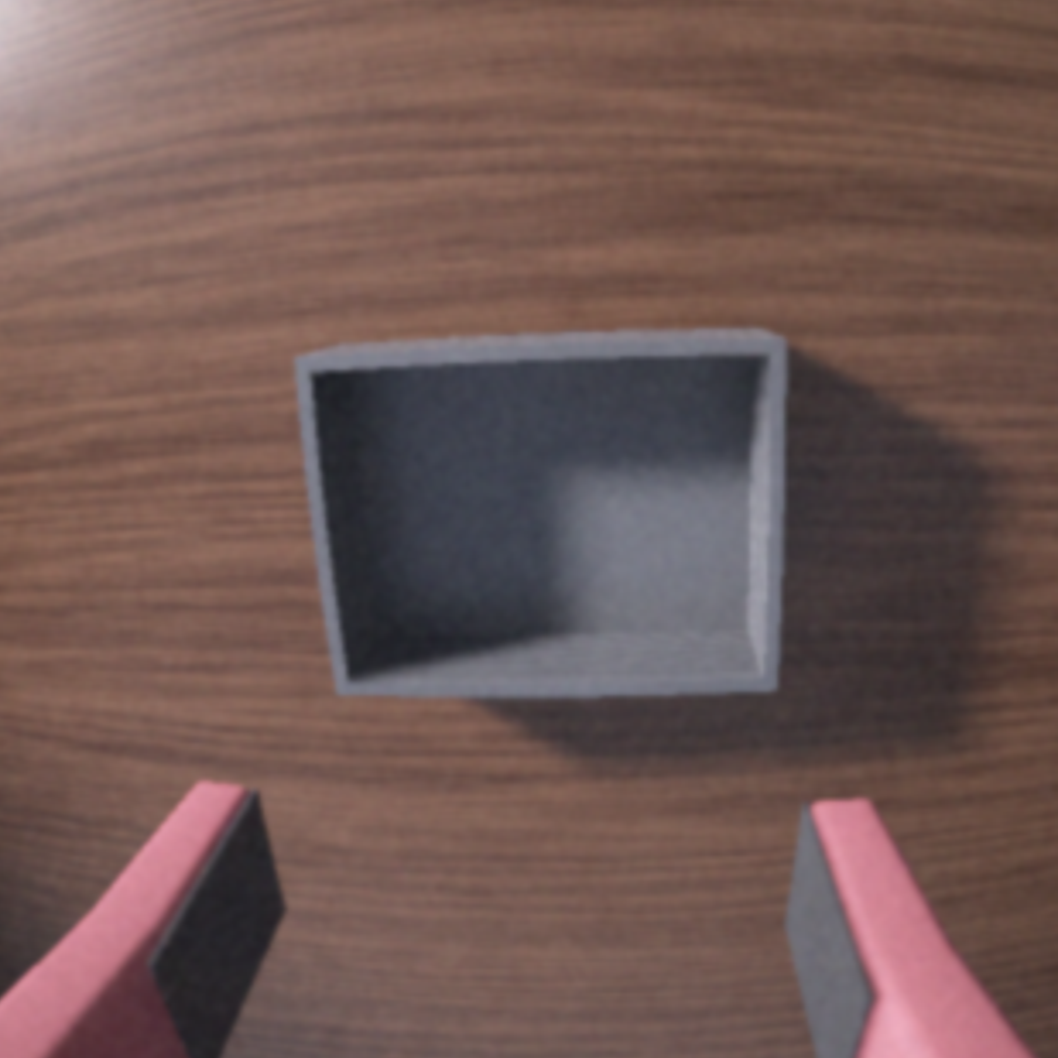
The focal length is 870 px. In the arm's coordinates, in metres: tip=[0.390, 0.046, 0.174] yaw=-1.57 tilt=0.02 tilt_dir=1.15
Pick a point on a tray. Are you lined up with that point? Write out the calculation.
Tray: at (549, 511)
Where the gripper would land: (585, 524)
Error right in the picture ≈ -0.010 m
Error up in the picture ≈ 0.004 m
Picture right, in the arm's axes = (cos(yaw), sin(yaw)) = (cos(-1.57), sin(-1.57)) = (0.001, -1.000)
Picture up, in the arm's axes = (-sin(yaw), cos(yaw)) = (1.000, 0.001)
Move = error right × picture right + error up × picture up = -0.010 × (0.001, -1.000) + 0.004 × (1.000, 0.001) = (0.004, 0.010) m
New position = tip + move = (0.390, 0.046) + (0.004, 0.010) = (0.394, 0.056) m
Length of the move = √(0.004² + 0.010²) = 0.011 m
Lined up (within 0.02 m)? 0.011 < 0.02, so yes
